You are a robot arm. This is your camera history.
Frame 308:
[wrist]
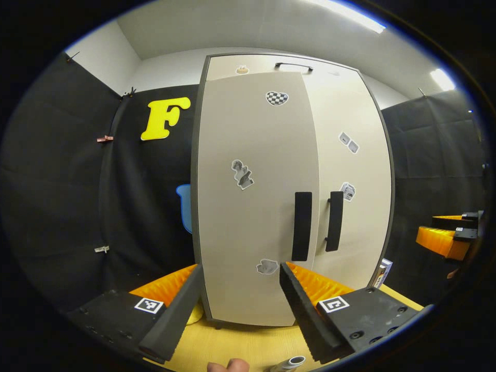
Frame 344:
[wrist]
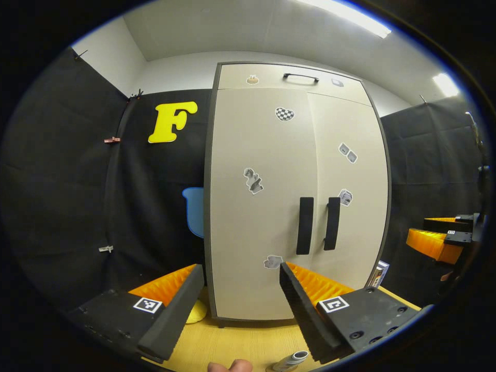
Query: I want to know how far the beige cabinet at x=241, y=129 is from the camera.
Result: 38.8 centimeters.
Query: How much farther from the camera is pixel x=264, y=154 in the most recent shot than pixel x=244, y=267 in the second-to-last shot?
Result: 6.0 centimeters.
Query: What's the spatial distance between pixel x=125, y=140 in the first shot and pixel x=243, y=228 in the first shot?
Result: 92.4 centimeters.
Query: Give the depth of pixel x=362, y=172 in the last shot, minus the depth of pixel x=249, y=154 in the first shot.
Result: 4.9 centimeters.
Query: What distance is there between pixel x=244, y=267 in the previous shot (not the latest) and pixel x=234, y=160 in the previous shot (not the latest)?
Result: 26.2 centimeters.
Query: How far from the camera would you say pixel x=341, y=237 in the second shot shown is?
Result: 35.9 centimeters.
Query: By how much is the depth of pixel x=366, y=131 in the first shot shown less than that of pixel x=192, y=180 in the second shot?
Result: 52.6 centimeters.
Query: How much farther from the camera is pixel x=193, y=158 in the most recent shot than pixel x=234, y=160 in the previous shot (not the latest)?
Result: 54.4 centimeters.
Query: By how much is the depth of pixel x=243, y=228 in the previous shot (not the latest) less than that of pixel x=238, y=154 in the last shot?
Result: 5.8 centimeters.
